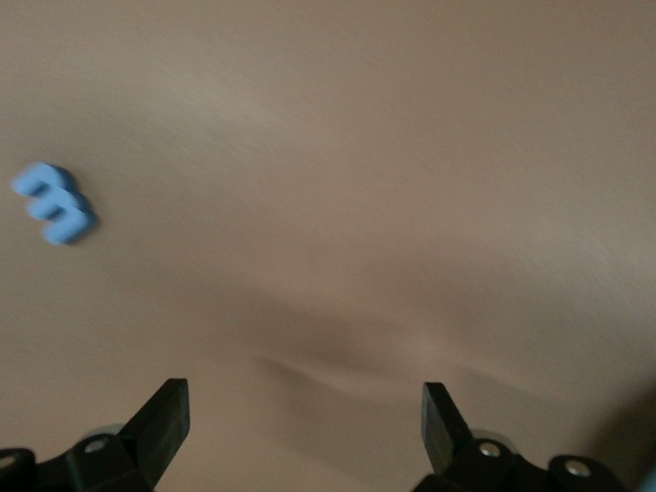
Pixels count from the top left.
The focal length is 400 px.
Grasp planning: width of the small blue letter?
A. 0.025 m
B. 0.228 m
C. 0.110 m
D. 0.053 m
A.
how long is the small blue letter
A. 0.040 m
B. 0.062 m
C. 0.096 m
A.
